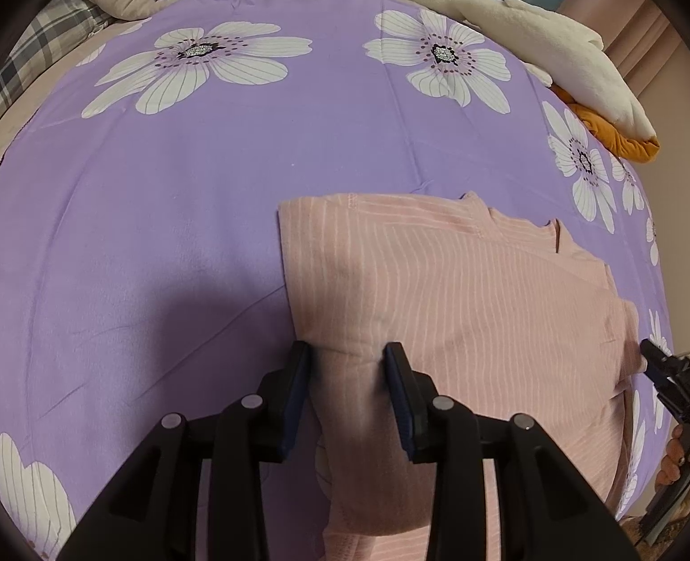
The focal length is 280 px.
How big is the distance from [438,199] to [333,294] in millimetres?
99

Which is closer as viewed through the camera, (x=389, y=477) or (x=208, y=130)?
(x=389, y=477)

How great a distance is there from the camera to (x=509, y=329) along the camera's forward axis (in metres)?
0.14

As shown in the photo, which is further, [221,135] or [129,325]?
[221,135]

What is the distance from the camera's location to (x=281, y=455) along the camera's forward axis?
6.4cm

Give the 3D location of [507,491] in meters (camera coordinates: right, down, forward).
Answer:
(0.044, 0.058, 0.048)

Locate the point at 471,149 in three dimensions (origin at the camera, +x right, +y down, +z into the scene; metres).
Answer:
(0.119, -0.125, 0.220)

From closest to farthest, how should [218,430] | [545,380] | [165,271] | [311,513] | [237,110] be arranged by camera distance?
[218,430] < [311,513] < [165,271] < [545,380] < [237,110]

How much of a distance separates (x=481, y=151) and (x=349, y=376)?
0.24 meters

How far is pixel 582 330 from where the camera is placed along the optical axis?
0.550ft

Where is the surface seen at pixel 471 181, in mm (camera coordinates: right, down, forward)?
(103, -81, 198)

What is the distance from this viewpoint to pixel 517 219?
7.37 inches

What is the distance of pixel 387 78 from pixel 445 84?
0.276ft

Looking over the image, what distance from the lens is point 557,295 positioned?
170mm

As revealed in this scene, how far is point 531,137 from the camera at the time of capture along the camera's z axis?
0.27 m

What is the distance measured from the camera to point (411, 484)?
3.46 inches

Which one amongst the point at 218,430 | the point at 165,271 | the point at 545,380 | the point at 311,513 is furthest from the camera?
the point at 545,380

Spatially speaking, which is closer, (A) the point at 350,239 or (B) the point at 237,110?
(A) the point at 350,239

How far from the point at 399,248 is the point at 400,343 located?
4.9cm

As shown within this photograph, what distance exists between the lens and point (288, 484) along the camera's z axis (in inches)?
3.56

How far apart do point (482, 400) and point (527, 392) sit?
0.04 m

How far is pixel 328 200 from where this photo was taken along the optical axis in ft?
0.46
